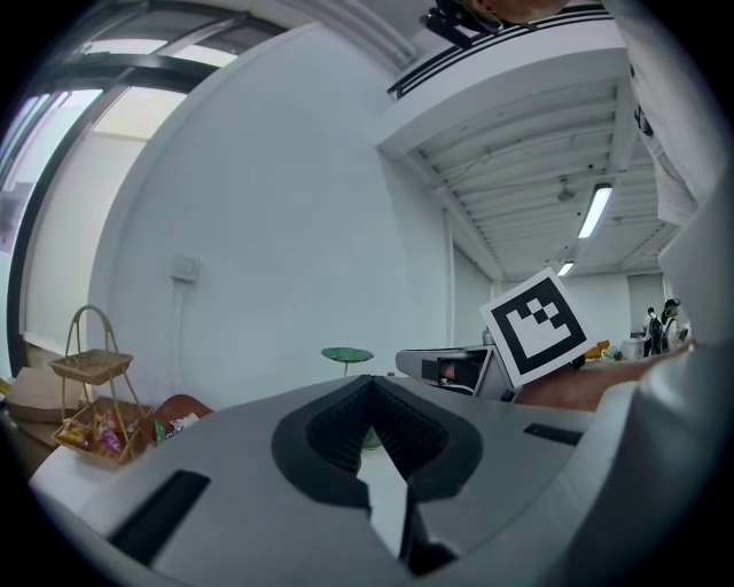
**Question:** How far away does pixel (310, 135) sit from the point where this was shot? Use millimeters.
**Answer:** 743 millimeters

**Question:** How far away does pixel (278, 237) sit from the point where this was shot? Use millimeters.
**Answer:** 652 millimeters

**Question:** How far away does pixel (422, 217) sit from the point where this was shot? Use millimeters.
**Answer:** 1489 millimeters

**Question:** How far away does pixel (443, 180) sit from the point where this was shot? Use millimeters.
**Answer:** 1660 millimeters

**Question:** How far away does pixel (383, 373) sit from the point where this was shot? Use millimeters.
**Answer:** 1007 millimeters

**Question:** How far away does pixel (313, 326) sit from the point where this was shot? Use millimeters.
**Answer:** 738 millimeters

